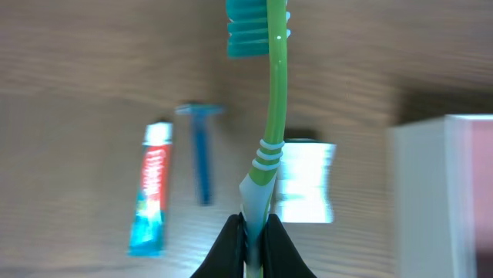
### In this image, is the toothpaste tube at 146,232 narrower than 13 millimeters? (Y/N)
N

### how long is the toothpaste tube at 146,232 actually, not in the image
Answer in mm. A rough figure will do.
149 millimeters

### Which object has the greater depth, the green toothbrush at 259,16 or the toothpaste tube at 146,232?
the toothpaste tube

